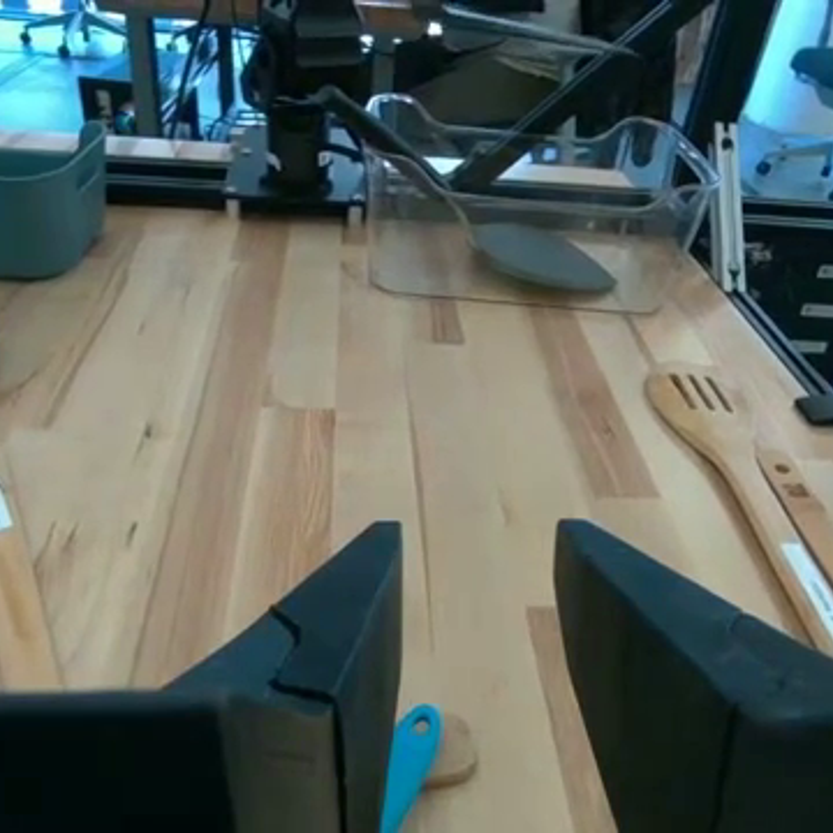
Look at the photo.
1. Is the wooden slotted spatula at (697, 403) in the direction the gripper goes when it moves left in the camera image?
No
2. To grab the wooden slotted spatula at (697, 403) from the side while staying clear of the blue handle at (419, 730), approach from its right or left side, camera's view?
Right
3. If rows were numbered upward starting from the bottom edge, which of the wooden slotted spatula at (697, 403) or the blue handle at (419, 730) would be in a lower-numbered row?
The blue handle
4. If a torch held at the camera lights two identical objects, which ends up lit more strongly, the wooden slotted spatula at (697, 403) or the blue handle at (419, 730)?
The blue handle
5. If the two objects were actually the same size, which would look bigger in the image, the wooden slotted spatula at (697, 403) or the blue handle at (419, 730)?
The blue handle
